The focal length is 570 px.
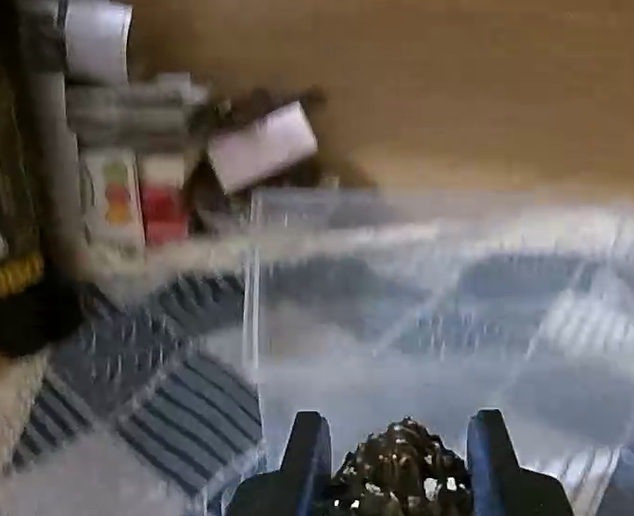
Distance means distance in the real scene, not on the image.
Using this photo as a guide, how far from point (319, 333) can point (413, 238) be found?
0.365ft

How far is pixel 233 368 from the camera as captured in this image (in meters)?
0.30

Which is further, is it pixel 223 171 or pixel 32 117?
pixel 223 171

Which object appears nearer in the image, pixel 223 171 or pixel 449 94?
pixel 223 171

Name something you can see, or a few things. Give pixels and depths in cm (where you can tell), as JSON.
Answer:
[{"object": "dark perforated metal ball", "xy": [399, 514], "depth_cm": 10.3}, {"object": "clear plastic bin", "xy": [495, 317]}]

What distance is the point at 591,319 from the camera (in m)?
0.36

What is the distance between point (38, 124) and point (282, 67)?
201 millimetres

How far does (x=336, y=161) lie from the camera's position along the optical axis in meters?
0.47

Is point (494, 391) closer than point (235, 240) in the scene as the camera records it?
Yes

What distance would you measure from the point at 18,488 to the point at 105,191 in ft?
0.64

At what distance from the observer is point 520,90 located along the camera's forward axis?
0.44 meters

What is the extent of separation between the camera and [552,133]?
0.46 metres

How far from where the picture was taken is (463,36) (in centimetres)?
42.3

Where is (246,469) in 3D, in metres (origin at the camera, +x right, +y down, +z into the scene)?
(-0.034, 0.095, 0.246)

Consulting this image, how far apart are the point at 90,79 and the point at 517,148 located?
34.9 cm

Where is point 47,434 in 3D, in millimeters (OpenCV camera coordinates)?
(-140, 87, 258)

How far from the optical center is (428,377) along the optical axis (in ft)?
0.68

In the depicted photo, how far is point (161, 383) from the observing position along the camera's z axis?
0.962ft
